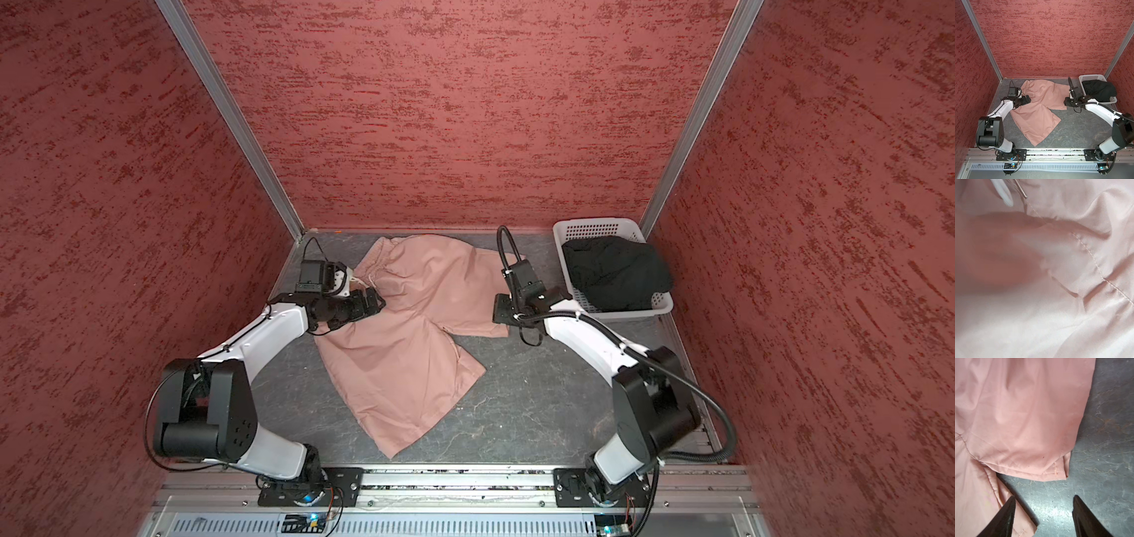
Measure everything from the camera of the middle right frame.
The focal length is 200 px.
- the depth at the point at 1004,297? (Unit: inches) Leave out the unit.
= 5.7
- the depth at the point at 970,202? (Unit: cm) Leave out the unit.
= 17.0
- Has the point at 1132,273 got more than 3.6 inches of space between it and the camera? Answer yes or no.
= Yes
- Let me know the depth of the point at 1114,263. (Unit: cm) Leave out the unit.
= 21.1
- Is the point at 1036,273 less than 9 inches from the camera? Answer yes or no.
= Yes
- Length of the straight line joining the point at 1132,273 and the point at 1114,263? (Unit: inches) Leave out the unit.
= 0.9
